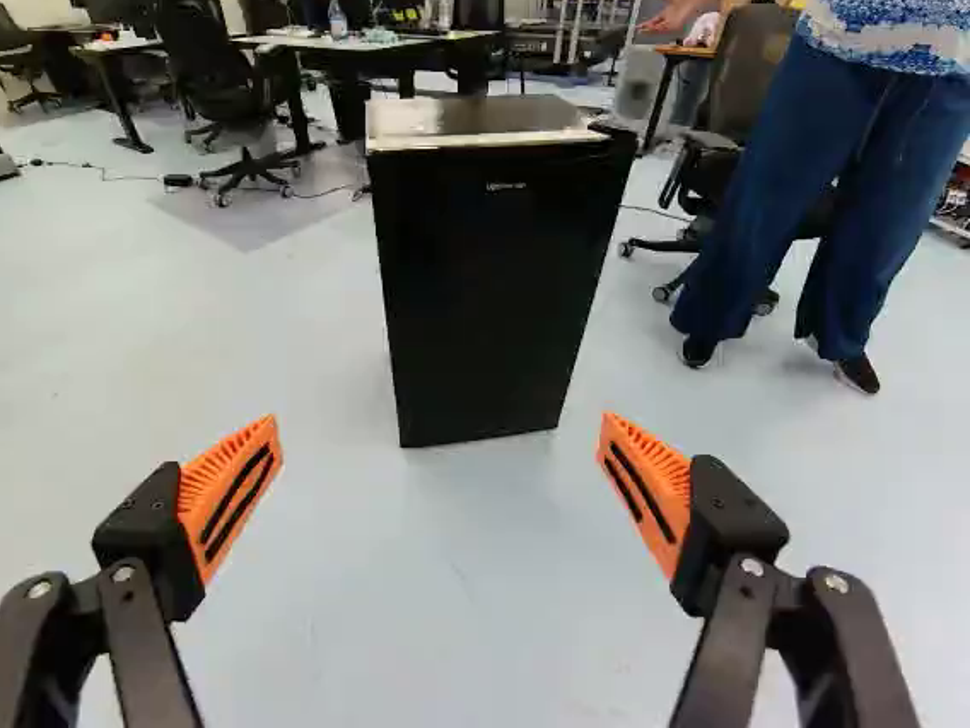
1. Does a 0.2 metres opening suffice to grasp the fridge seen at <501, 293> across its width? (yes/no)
no
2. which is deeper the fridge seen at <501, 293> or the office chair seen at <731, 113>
office chair
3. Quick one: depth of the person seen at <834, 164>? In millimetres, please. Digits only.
948
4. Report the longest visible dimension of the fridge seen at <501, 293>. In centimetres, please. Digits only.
84.1
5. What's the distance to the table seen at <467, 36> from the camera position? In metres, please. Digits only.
2.208
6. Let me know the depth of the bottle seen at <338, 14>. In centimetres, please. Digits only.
205.8
